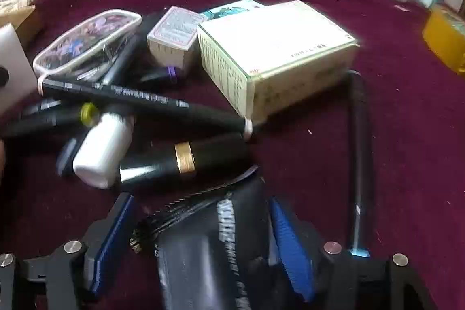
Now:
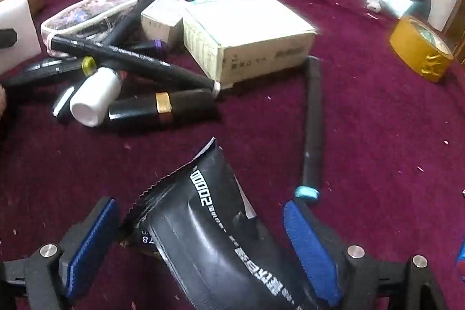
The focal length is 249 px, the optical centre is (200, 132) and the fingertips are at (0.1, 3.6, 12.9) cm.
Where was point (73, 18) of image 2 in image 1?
[68, 50]
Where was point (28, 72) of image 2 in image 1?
[27, 117]
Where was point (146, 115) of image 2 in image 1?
[164, 174]
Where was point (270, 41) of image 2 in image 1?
[307, 64]
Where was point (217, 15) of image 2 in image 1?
[240, 34]
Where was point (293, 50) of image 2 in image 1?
[334, 69]
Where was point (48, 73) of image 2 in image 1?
[45, 124]
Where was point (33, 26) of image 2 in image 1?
[26, 61]
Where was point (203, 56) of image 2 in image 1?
[229, 87]
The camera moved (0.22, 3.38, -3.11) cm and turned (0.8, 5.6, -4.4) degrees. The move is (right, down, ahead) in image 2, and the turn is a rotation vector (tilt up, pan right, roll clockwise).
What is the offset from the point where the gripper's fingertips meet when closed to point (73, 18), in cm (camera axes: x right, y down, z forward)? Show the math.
Match in image 1: (68, 50)
Lens distortion: too large to triangulate
Depth by eye ≈ 18.7 cm
Right of the camera ≈ -11.5 cm
Down from the camera ≈ -10.3 cm
From the fingertips = (right, down, depth) − fingertips = (-11.5, -10.3, 18.7) − (0.1, 3.6, 12.9) = (-11.6, -13.9, 5.8) cm
Would closing now pinch that exact spot? no
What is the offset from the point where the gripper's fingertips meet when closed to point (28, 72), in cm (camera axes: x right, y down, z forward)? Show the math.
Match in image 1: (27, 117)
Lens distortion: too large to triangulate
Depth by eye ≈ 17.5 cm
Right of the camera ≈ -15.0 cm
Down from the camera ≈ -5.3 cm
From the fingertips = (right, down, depth) − fingertips = (-15.0, -5.3, 17.5) − (0.1, 3.6, 12.9) = (-15.1, -8.9, 4.6) cm
Would closing now pinch that exact spot? no
